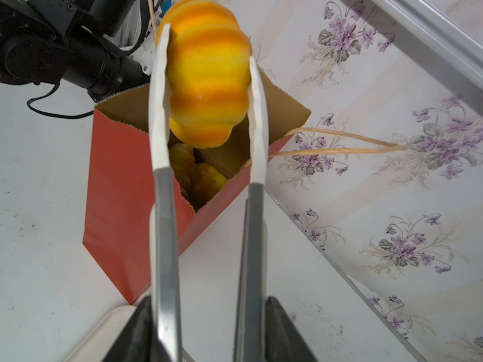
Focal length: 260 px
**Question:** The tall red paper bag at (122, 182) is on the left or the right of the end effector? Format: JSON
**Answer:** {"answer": "left"}

